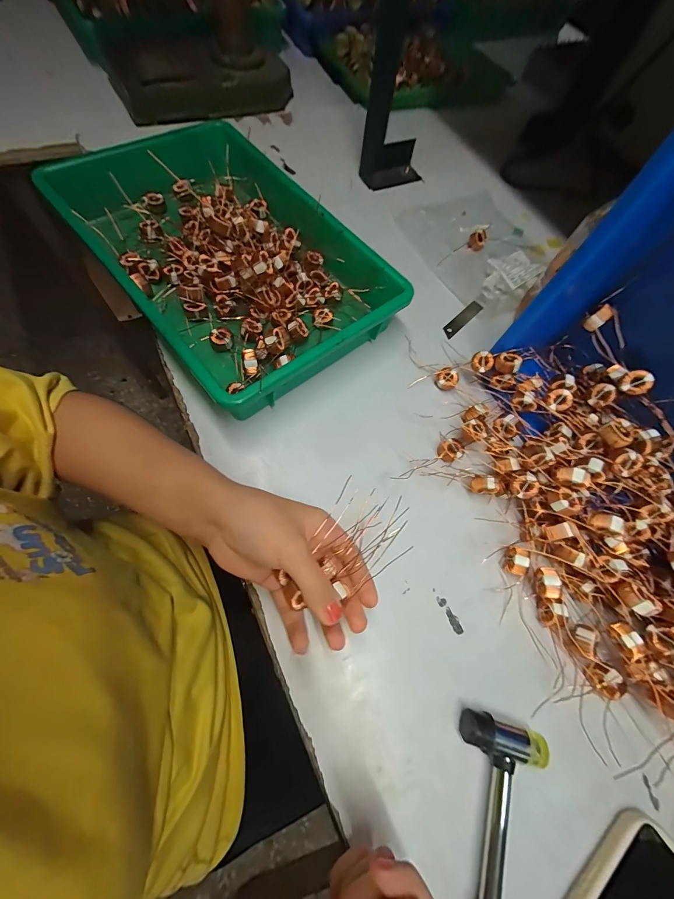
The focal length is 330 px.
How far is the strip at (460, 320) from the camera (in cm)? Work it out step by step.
Edges: (445, 334), (479, 303)
Physical span: about 6.2 cm
Span in the image = sqrt((479 - 445)^2 + (334 - 303)^2) = 46 px
Distance = focal length * physical span / span in the image = 330 * 6.2 / 46 = 44.5 cm
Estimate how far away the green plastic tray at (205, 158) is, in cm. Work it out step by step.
Edges: (133, 141), (322, 370)
Physical span: about 34.7 cm
Span in the image = sqrt((322 - 133)^2 + (370 - 141)^2) = 297 px
Distance = focal length * physical span / span in the image = 330 * 34.7 / 297 = 38.6 cm
